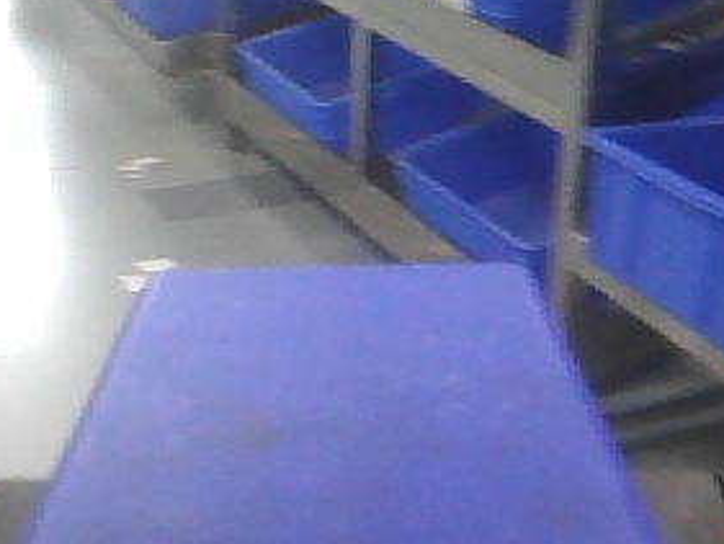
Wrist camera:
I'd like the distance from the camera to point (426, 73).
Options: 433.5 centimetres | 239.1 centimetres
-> 239.1 centimetres
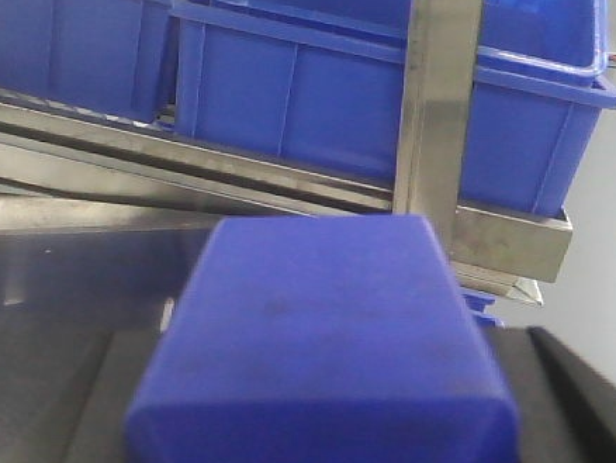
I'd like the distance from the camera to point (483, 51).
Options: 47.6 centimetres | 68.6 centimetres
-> 68.6 centimetres
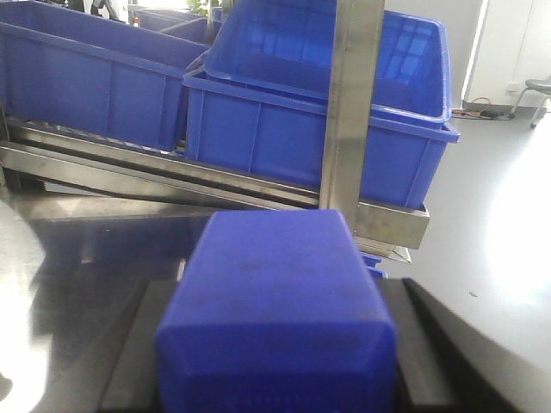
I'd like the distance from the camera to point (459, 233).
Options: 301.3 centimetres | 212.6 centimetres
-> 212.6 centimetres
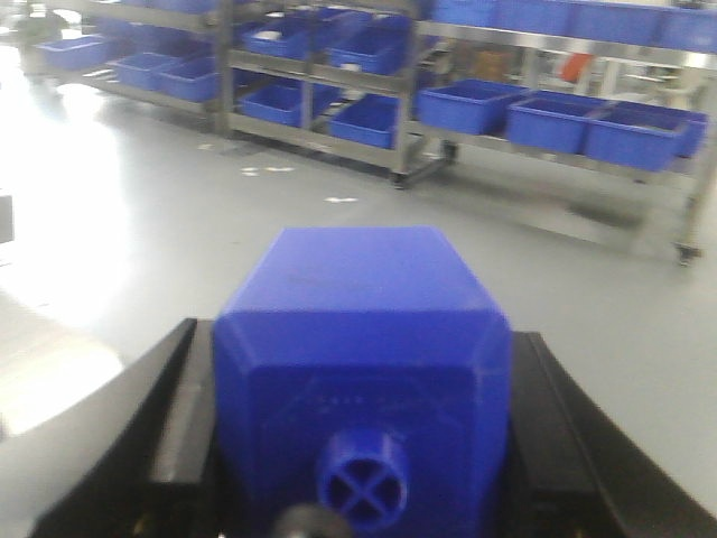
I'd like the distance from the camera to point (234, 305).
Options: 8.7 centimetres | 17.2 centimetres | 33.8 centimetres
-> 8.7 centimetres
